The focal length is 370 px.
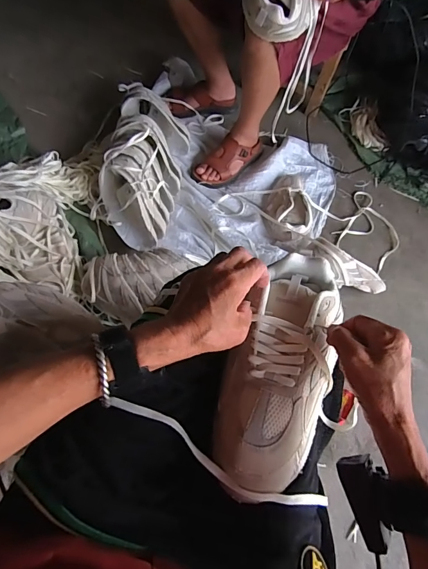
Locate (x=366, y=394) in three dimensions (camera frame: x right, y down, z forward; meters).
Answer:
(0.139, 0.099, 0.337)

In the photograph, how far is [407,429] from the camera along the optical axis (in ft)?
1.059

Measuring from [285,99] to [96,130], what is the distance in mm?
757

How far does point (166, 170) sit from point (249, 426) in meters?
0.919

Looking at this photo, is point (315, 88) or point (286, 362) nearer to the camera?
point (286, 362)

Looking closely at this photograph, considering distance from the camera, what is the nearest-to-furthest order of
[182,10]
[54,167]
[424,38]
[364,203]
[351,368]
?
[351,368] < [182,10] < [54,167] < [364,203] < [424,38]

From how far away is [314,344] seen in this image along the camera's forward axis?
0.408 m

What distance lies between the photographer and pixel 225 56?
117.7cm

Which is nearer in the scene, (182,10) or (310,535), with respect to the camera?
(310,535)

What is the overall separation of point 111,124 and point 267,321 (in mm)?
1198

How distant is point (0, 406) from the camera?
0.839 feet

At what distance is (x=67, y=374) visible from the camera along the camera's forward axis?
279 millimetres

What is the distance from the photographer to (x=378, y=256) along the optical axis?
1.190m

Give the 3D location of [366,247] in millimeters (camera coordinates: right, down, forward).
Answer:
(507, -126, 1199)

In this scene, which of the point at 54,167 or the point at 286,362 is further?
the point at 54,167

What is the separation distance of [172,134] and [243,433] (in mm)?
1131

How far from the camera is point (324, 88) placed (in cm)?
129.7

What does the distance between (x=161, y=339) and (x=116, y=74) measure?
1621mm

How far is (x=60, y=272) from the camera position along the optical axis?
902mm

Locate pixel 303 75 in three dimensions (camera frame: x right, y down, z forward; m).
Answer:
(0.251, -0.590, 0.986)

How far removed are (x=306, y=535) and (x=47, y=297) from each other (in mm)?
565

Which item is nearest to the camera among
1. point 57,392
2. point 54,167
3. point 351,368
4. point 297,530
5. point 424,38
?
point 57,392

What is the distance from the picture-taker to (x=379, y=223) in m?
1.238
